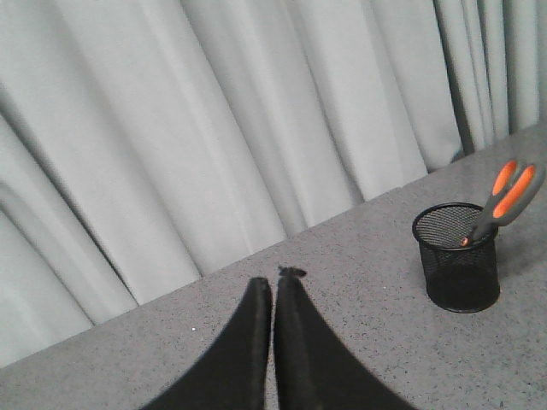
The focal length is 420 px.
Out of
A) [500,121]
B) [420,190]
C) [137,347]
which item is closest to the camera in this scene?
[137,347]

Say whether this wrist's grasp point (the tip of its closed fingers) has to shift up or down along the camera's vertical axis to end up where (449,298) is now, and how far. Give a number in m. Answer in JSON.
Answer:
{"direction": "down", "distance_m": 0.095}

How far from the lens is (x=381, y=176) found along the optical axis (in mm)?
738

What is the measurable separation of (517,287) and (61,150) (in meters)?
0.584

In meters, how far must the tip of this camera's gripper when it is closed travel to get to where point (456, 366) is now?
0.400

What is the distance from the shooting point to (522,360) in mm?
422

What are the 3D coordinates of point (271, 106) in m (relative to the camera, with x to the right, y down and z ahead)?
(-0.004, -0.121, 0.622)

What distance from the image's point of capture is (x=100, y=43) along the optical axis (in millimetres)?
540

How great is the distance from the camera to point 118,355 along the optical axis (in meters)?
0.591

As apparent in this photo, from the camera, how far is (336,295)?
57.1 cm

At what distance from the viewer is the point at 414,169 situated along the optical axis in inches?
29.48

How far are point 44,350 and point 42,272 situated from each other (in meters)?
0.134

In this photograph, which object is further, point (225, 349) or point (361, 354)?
point (361, 354)

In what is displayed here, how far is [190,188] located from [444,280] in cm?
38.4

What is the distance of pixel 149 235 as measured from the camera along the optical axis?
0.630 metres

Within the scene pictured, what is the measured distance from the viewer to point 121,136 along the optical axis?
586 mm

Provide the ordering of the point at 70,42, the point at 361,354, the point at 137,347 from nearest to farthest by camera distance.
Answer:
the point at 361,354
the point at 70,42
the point at 137,347

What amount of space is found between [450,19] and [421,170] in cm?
25.3

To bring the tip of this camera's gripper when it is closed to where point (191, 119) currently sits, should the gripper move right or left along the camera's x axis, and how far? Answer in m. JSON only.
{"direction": "left", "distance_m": 0.116}

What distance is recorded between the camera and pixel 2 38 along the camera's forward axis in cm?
48.3

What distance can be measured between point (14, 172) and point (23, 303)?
0.200 m

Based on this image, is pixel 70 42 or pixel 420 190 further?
pixel 420 190

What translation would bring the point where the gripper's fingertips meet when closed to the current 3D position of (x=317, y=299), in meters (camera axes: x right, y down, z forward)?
(0.059, 0.119, 0.457)

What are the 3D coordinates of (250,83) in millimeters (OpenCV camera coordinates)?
(-34, -153, 617)

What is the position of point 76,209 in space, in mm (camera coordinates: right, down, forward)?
(-274, 30, 588)
